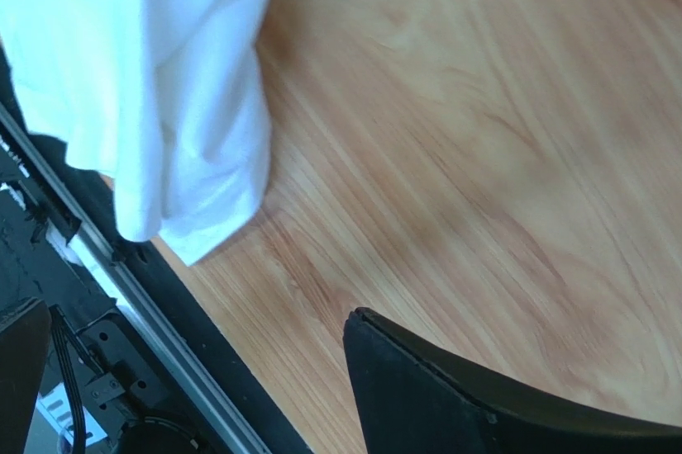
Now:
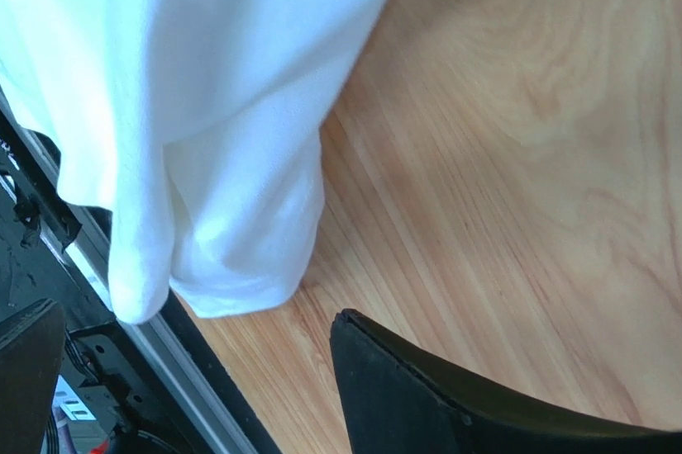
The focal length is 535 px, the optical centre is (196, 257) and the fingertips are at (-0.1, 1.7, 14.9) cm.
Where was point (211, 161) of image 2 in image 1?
[185, 76]
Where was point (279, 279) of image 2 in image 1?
[247, 177]
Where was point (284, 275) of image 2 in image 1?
[251, 178]
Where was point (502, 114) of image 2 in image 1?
[373, 31]
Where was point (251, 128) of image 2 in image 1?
[210, 38]
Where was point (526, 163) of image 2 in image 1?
[399, 61]
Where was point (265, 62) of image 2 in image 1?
out of view
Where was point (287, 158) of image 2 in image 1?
[237, 66]
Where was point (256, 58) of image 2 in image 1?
out of view
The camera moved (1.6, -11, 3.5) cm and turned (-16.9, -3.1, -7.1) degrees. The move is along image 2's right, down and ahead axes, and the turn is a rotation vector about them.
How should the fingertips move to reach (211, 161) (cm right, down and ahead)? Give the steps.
In image 1: (185, 76)
Lens distortion: small
Without the rotation = (185, 76) rotated by (16.9, 3.1, 7.1) degrees = (252, -124)
Disparity in y = -124 - 161 = -285 px
Pixels from centre = -124 - 257 = -381 px
Depth = (focal length * move down - pixels from centre * move ahead) / disparity = (535 * (-11) - (-381) * 3.5) / (-285) = (-5885 - (-1333.5)) / (-285) = -4551.5 / (-285) = 16.0 cm
Right of the camera = (x - centre x) * depth / focal length = (211 - 196) * 16.0 / 535 = 0.4 cm
Down from the camera = (y - centre y) * depth / focal length = (161 - 257) * 16.0 / 535 = -2.9 cm
Offset = (right, down, depth) - fingertips = (0.4, -2.9, 16.0) - (-0.1, 1.7, 14.9) = (0.5, -4.6, 1.1) cm
Between the fingers? no
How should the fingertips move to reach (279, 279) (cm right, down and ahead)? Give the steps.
In image 1: (247, 177)
Lens distortion: small
Without the rotation = (247, 177) rotated by (16.9, 3.1, 7.1) degrees = (304, 12)
Disparity in y = 12 - 279 = -267 px
Pixels from centre = 12 - 257 = -245 px
Depth = (focal length * move down - pixels from centre * move ahead) / disparity = (535 * (-11) - (-245) * 3.5) / (-267) = (-5885 - (-857.5)) / (-267) = -5027.5 / (-267) = 18.8 cm
Right of the camera = (x - centre x) * depth / focal length = (279 - 196) * 18.8 / 535 = 2.9 cm
Down from the camera = (y - centre y) * depth / focal length = (279 - 257) * 18.8 / 535 = 0.8 cm
Offset = (right, down, depth) - fingertips = (2.9, 0.8, 18.8) - (-0.1, 1.7, 14.9) = (3.0, -0.9, 3.9) cm
Between the fingers? no
